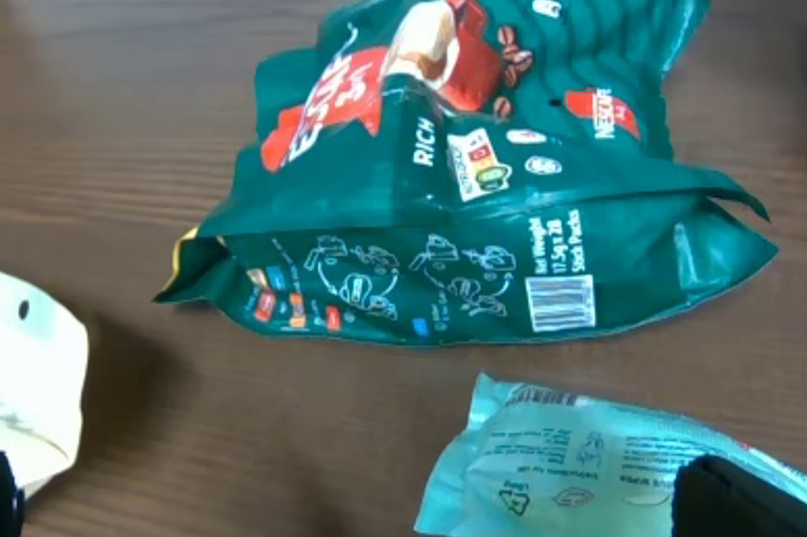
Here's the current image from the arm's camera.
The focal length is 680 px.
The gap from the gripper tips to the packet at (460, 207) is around 15.1 centimeters.
